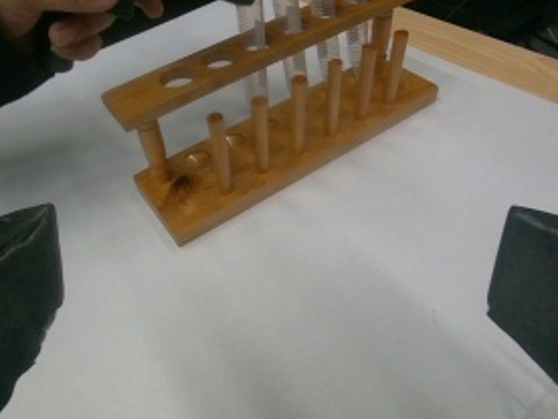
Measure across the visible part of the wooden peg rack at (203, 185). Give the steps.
Physical size ≈ 19.3 cm
Opposite edges: (148, 166), (403, 56)
Size in pixels = √((403 − 148)² + (166 − 56)²) = 278 px
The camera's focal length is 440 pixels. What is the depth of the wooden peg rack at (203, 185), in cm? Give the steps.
Distance from the camera = focal length × physical size / size in pixels = 440 × 19.3 / 278 = 30.5 cm
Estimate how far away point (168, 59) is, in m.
0.46
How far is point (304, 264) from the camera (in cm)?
26.5
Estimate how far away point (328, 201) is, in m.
0.30
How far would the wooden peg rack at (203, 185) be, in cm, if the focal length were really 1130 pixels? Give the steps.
Distance from the camera = focal length × physical size / size in pixels = 1130 × 19.3 / 278 = 78.4 cm
